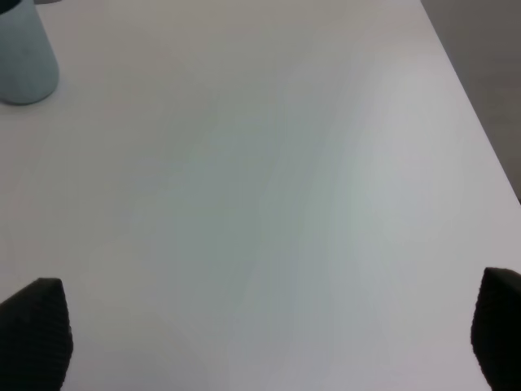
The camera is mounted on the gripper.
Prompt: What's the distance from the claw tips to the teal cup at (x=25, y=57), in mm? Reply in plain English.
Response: Right now, the teal cup at (x=25, y=57) is 426mm from the gripper tips.

